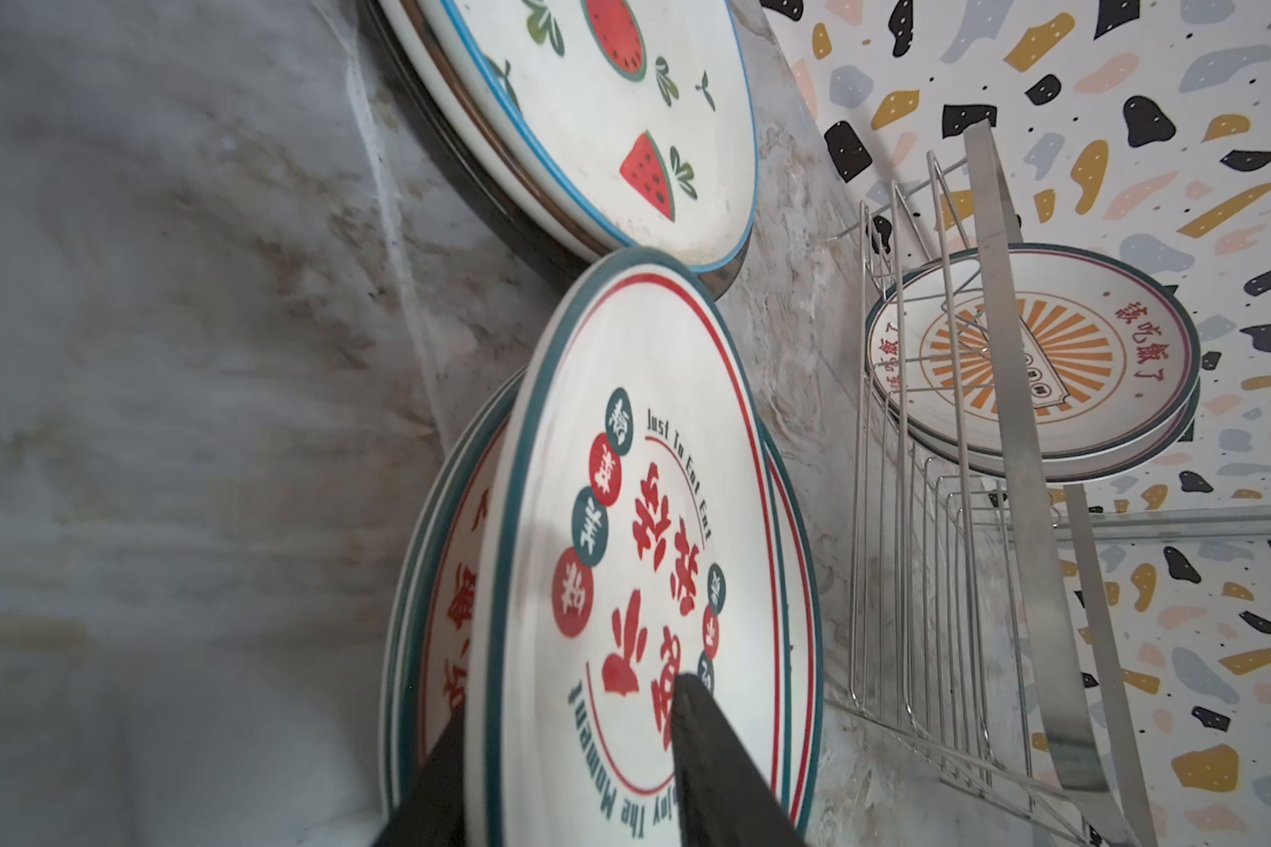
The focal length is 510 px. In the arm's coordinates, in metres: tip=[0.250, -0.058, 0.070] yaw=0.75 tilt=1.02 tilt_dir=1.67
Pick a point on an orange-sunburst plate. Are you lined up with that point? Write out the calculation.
Orange-sunburst plate: at (1127, 382)
Going straight down, the gripper lands at: (571, 698)
Offset right in the picture ≈ 0.372 m
Offset up in the picture ≈ 0.125 m
Picture right, in the arm's axes = (cos(yaw), sin(yaw)) = (cos(0.75), sin(0.75)) = (0.732, 0.682)
Picture up, in the arm's axes = (-sin(yaw), cos(yaw)) = (-0.682, 0.732)
Move = offset right · picture right + offset up · picture up = 0.372 · (0.732, 0.682) + 0.125 · (-0.682, 0.732) = (0.187, 0.345) m
Goal = tip + move = (0.250, -0.058) + (0.187, 0.345) = (0.437, 0.287) m
Length of the move = √(0.187² + 0.345²) = 0.392 m
Lined up (within 0.02 m)? 0.392 ≥ 0.02, so no
